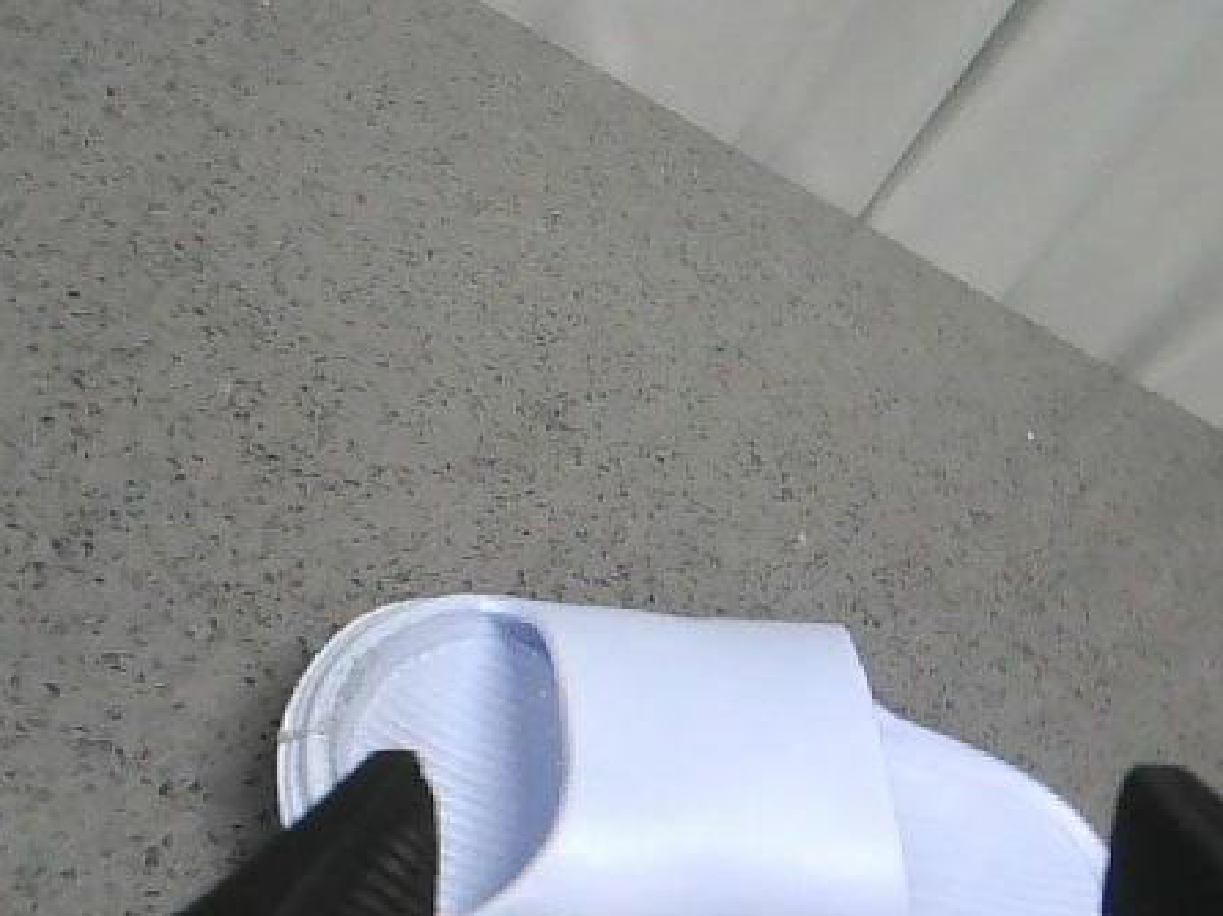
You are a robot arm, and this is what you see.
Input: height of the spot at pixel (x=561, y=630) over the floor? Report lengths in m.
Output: 0.038 m
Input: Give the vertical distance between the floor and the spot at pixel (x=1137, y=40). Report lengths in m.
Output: 0.137 m
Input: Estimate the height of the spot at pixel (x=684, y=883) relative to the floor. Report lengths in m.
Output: 0.044 m
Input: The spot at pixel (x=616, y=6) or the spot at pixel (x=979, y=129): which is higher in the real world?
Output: The spot at pixel (x=979, y=129)
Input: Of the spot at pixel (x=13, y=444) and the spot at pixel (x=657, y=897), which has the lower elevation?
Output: The spot at pixel (x=13, y=444)
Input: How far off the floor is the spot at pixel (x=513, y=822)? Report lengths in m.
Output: 0.024 m
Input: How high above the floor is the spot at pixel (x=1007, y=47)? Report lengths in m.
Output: 0.102 m
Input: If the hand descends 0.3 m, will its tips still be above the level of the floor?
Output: No
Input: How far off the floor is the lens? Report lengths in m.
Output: 0.250 m
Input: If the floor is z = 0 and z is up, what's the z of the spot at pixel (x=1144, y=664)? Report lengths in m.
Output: 0.000 m
